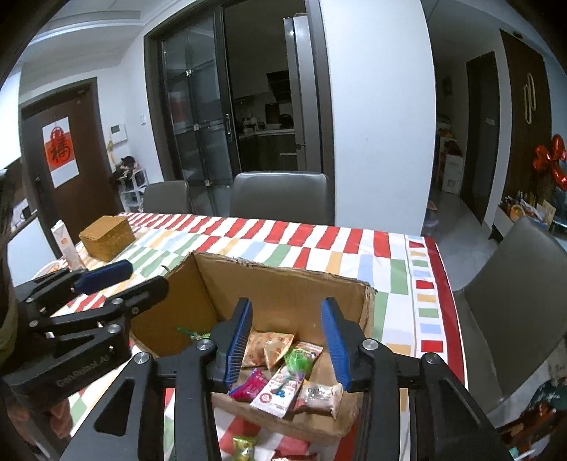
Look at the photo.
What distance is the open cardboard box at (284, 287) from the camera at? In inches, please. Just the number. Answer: 9.8
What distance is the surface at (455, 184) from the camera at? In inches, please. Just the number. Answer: 98.5
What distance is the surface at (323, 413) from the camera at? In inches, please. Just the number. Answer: 8.1
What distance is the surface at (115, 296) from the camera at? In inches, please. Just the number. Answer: 4.0
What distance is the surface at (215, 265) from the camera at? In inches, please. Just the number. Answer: 10.8
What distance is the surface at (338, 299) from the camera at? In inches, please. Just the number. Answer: 9.0
